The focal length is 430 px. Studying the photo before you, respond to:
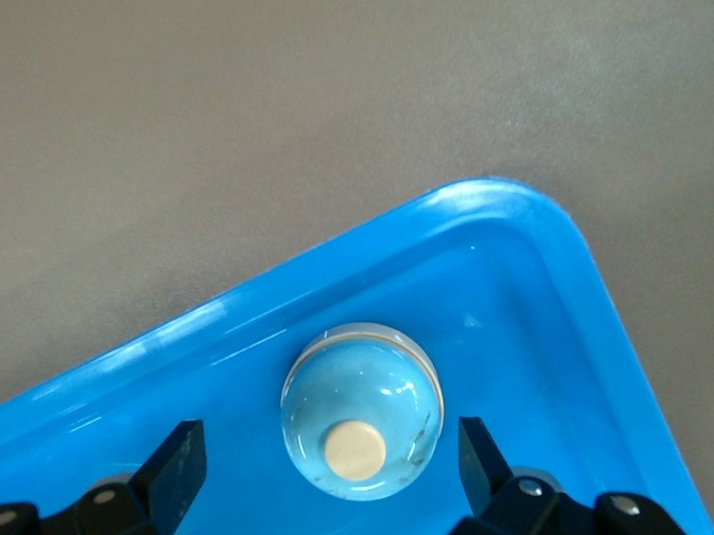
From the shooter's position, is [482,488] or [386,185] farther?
[386,185]

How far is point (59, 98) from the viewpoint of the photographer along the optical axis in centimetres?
17.8

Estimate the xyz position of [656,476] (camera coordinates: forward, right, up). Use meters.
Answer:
(0.146, 0.101, -0.071)

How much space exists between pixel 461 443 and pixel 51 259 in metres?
0.184

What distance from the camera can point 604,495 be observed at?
0.330ft

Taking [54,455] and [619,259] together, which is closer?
[619,259]

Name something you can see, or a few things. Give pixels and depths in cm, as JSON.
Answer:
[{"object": "bell", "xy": [360, 411], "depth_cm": 14.2}]

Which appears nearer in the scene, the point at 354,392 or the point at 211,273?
the point at 354,392

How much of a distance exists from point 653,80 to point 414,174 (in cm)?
9.6

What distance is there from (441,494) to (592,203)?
136 millimetres

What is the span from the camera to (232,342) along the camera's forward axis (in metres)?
0.179

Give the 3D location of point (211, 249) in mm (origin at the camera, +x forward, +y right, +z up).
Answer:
(181, -62, 8)

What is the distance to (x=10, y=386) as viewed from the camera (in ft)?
0.637

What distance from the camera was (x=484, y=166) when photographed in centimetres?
17.0

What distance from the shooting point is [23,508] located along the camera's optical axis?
0.098 meters

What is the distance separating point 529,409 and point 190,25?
20.8 centimetres

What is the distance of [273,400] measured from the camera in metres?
0.185

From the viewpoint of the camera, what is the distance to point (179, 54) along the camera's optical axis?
173mm
